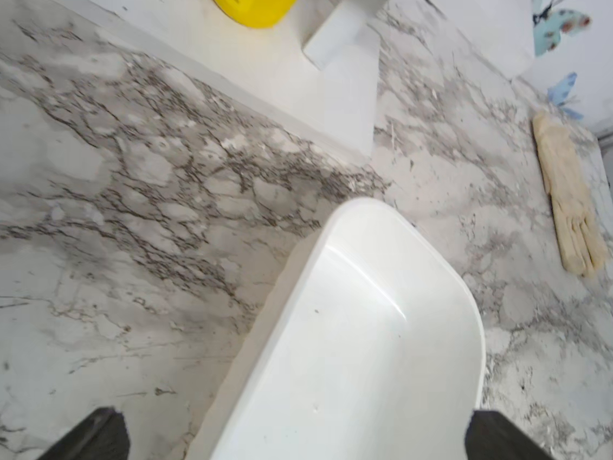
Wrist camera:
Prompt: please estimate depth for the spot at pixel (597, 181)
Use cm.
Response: 67.7 cm, roughly.

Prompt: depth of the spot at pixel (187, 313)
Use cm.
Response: The spot at pixel (187, 313) sits about 22.8 cm away.

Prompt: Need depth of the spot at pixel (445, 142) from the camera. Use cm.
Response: Close to 43.8 cm.

